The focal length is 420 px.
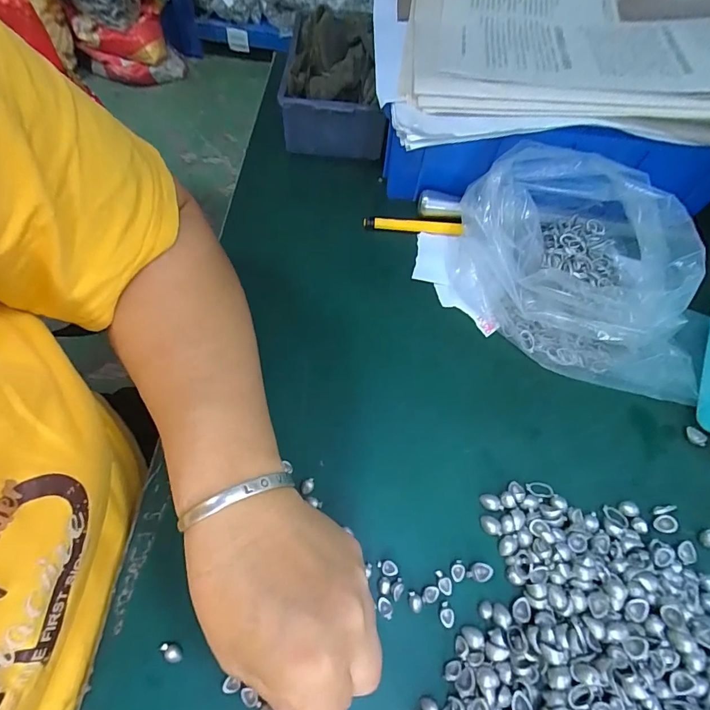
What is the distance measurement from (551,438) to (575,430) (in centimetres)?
1.9

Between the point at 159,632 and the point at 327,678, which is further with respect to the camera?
the point at 159,632

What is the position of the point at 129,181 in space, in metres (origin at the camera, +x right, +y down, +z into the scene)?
(-0.114, -0.088, 0.213)

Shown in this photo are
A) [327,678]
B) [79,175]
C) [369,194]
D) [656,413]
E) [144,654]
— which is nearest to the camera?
[327,678]

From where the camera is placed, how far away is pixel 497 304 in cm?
32.9

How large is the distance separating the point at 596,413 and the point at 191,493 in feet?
0.892

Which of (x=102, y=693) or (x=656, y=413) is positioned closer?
(x=102, y=693)

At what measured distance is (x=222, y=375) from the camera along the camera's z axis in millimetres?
220

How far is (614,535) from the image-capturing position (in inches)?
9.93

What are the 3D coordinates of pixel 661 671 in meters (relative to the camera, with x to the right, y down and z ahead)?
(0.158, 0.163, 0.214)

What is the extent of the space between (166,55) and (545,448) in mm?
2759

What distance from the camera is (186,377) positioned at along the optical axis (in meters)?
0.216

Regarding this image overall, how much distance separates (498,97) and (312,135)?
6.99 inches

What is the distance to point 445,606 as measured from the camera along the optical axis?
23.2 centimetres

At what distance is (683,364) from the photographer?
307 millimetres

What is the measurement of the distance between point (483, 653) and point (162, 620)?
0.173 meters

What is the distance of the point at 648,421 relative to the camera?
297mm

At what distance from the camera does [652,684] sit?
0.214m

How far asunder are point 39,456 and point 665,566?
330 millimetres

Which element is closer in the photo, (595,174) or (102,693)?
(102,693)

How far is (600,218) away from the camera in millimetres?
350

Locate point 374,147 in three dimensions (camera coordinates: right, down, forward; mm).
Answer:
(18, -192, 393)

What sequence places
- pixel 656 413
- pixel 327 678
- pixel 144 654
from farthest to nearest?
pixel 656 413 → pixel 144 654 → pixel 327 678
